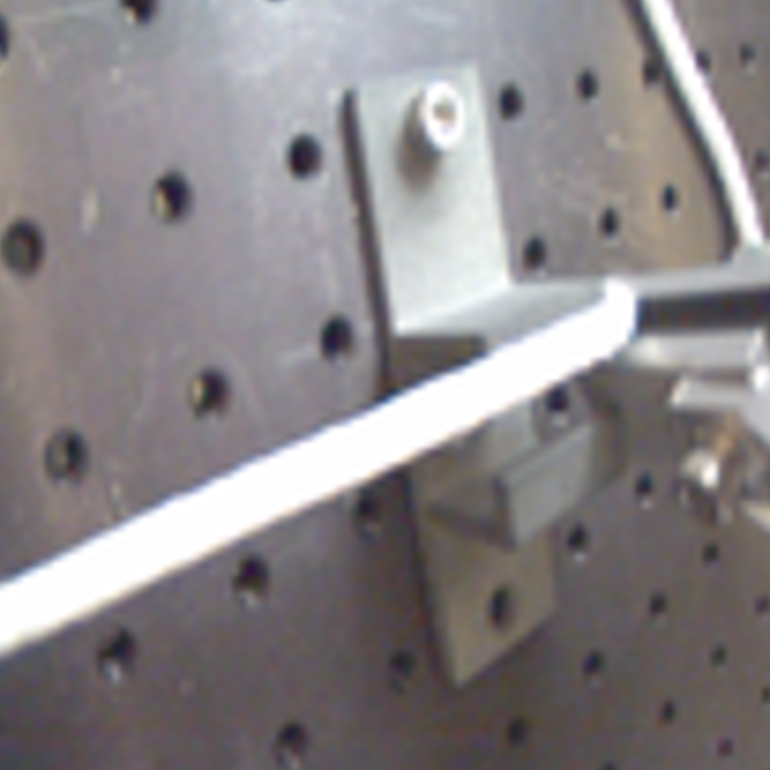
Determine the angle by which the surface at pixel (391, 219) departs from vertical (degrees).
89
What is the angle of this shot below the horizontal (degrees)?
57
